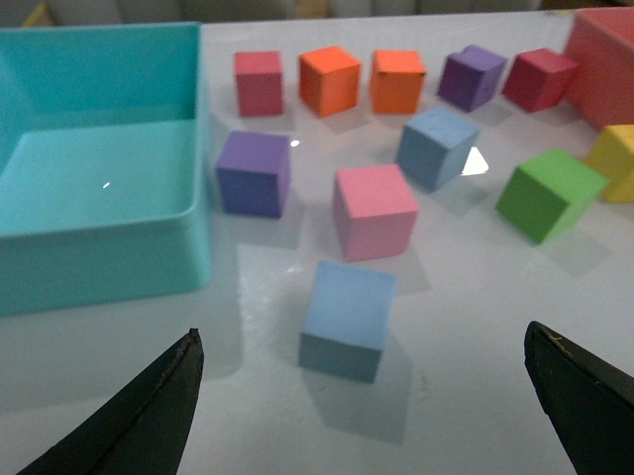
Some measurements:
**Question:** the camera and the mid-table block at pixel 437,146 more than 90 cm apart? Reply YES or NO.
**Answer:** NO

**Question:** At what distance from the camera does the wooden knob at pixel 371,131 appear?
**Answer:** wooden knob not visible

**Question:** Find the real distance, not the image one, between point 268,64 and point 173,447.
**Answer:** 48.1 cm

